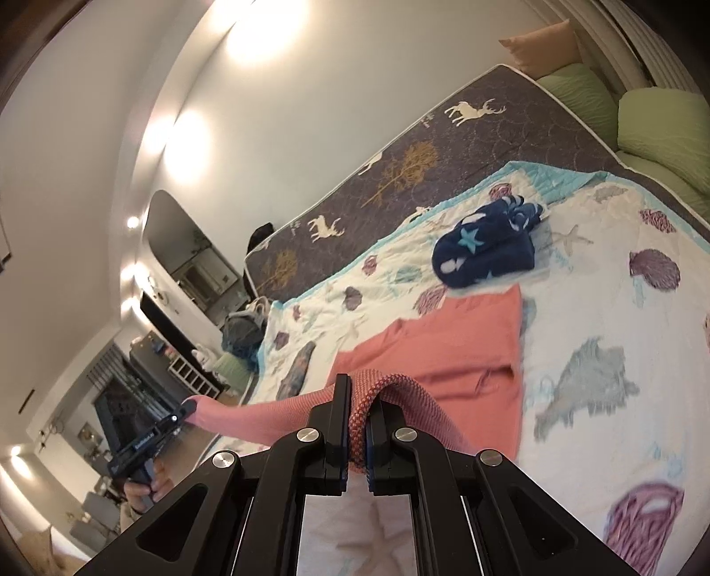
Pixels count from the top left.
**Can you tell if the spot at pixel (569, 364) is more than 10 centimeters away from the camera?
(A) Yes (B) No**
A

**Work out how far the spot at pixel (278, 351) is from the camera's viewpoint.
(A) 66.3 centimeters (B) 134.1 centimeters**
B

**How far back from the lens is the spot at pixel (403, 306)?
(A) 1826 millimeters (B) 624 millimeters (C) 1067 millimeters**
B

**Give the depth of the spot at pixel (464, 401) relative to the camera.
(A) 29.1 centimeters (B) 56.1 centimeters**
A

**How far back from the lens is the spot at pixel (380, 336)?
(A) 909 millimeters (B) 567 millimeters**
B

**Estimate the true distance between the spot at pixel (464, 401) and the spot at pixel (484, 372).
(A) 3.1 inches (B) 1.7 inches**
B

